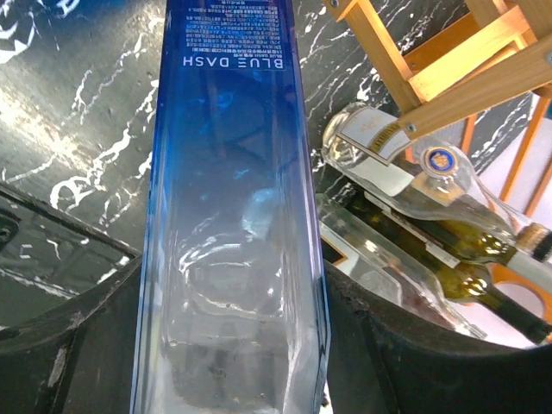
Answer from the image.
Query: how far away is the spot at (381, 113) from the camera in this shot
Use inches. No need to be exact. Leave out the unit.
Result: 18
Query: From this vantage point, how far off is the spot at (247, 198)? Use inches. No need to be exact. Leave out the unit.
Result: 5
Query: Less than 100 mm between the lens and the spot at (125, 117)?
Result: no
